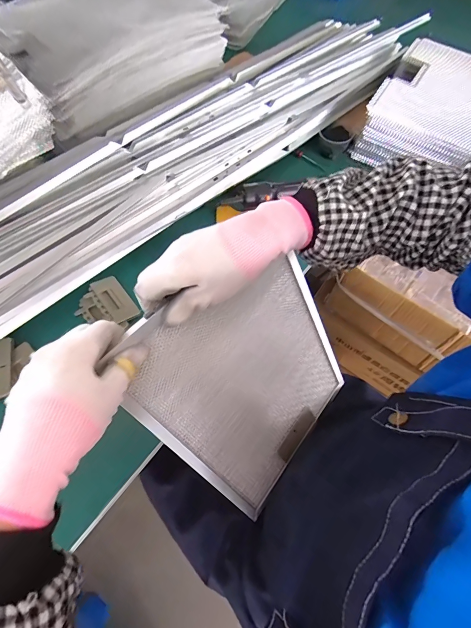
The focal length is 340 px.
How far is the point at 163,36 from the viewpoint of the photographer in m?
0.586

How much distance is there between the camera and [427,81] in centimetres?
59.2

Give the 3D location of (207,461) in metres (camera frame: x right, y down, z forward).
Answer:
(-0.033, 0.177, 0.404)

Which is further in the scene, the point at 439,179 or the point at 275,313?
the point at 275,313

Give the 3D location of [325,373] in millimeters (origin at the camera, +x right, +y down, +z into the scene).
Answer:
(146, 97, 545)

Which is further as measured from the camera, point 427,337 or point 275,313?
point 427,337

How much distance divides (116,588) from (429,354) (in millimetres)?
1112

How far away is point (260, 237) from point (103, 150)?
1.279 ft

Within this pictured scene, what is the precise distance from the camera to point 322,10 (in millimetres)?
897

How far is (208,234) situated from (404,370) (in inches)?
27.35

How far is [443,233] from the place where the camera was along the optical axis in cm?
31.9

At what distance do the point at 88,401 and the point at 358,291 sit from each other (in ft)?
1.988

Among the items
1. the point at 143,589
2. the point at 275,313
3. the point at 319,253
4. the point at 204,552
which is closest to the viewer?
the point at 319,253

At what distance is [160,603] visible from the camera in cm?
102.7

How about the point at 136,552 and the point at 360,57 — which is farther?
the point at 136,552

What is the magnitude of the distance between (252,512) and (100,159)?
57.8cm

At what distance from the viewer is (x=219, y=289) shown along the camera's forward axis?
296 millimetres

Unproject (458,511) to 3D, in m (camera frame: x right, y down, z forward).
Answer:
(0.131, 0.116, 0.198)

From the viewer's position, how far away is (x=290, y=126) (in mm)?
620

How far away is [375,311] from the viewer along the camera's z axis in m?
0.715

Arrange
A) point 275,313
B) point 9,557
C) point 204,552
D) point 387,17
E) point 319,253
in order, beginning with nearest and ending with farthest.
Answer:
point 9,557 < point 319,253 < point 275,313 < point 204,552 < point 387,17

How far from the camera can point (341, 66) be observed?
0.642 meters

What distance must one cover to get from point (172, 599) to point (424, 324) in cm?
109.4
